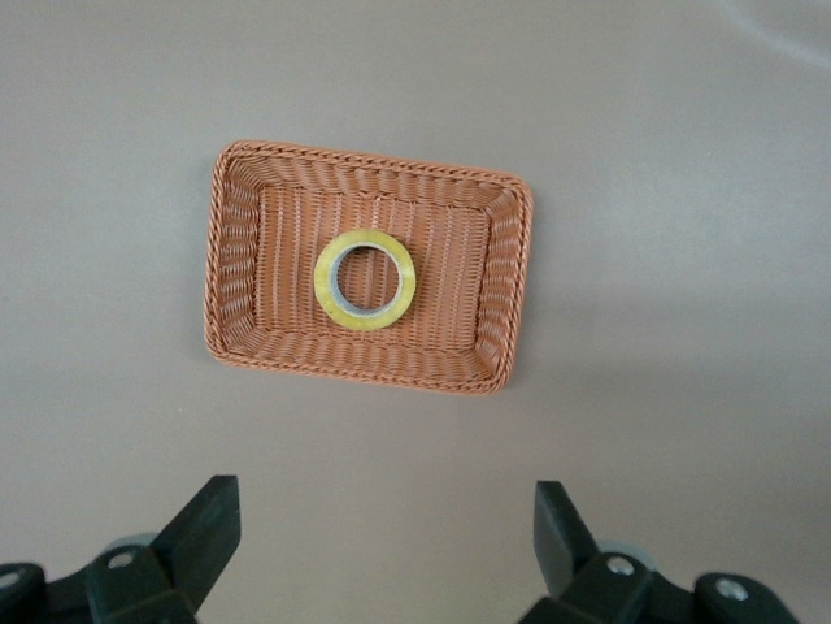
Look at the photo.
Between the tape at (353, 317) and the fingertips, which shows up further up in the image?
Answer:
The tape at (353, 317) is further up in the image.
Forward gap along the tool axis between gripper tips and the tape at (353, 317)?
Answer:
40.1 cm in the pointing direction.
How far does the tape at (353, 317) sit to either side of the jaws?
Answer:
6.4 cm left.
